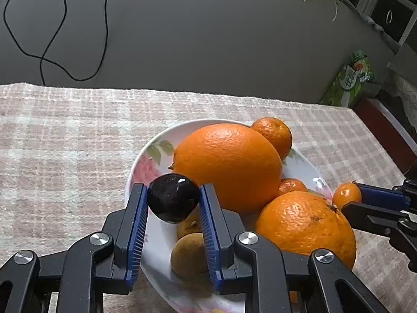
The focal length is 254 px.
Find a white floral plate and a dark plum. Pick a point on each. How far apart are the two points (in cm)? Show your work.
White floral plate: at (145, 165), depth ≈ 17.0 cm
Dark plum: at (172, 197), depth ≈ 11.1 cm
Gap in the image plane ≈ 2.0 cm
Depth gap = 17.0 - 11.1 = 5.9 cm
Distance = √(gap in the image plane² + depth gap²) = √(2.0² + 5.9²) = 6.2 cm
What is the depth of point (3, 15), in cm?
37.6
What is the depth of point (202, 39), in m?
0.570
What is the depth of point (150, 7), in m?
0.482
